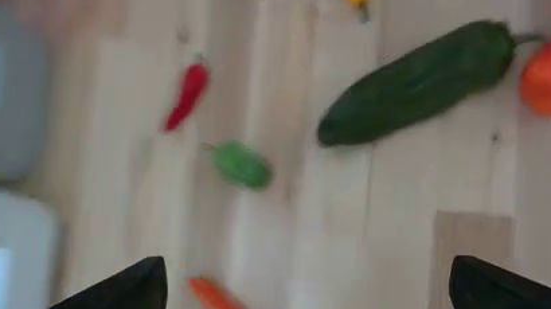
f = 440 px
Would telling the robot to swing its gripper leftward in the camera frame send it away from it or toward it, with respect to the red chili at (194,82)? Toward it.
With a dark bar growing down from the image's top, would the small green pepper at (242,165) stay uncovered longer than the red chili at (194,82)? Yes.
